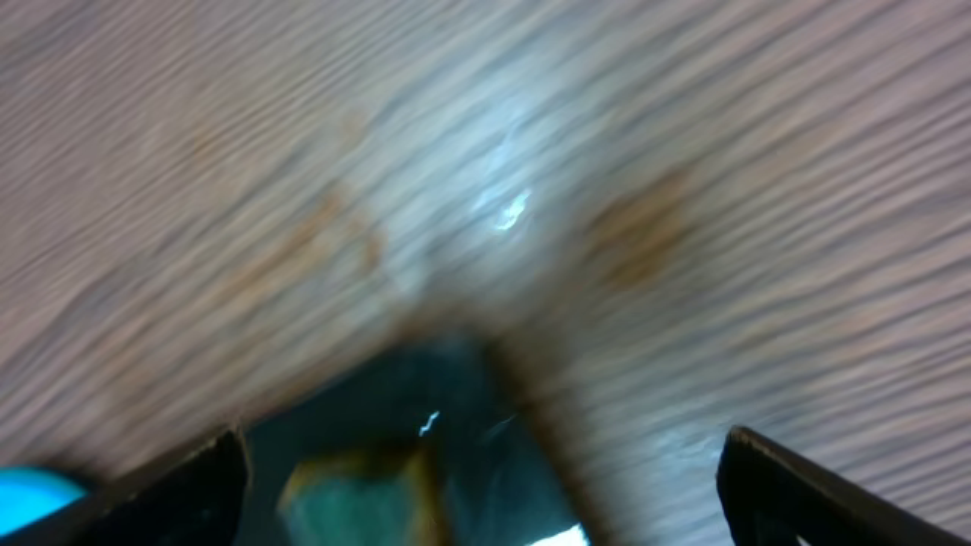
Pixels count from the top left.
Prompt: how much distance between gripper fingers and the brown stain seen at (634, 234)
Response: 0.102 m.

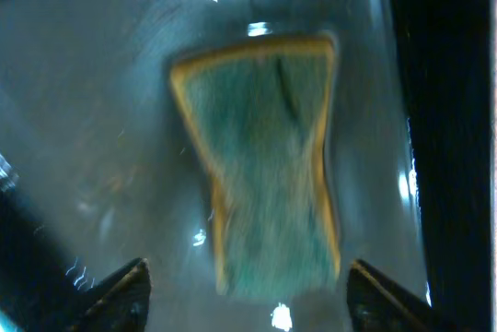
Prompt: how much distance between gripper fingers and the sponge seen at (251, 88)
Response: 0.059 m.

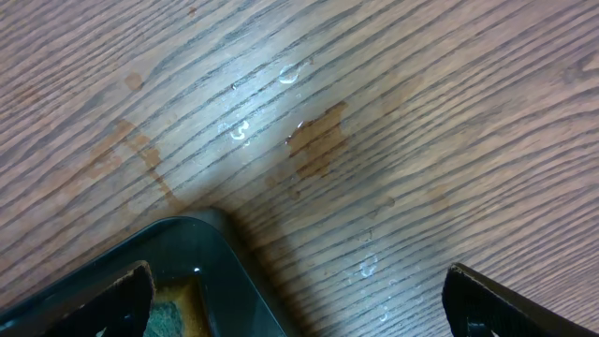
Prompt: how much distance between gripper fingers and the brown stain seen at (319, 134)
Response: 0.095 m.

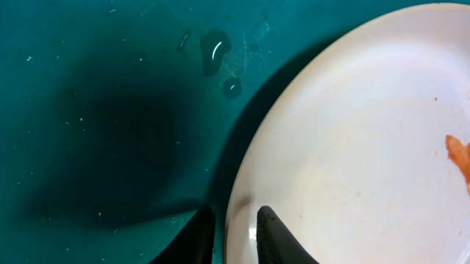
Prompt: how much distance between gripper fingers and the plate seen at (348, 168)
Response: 0.058 m.

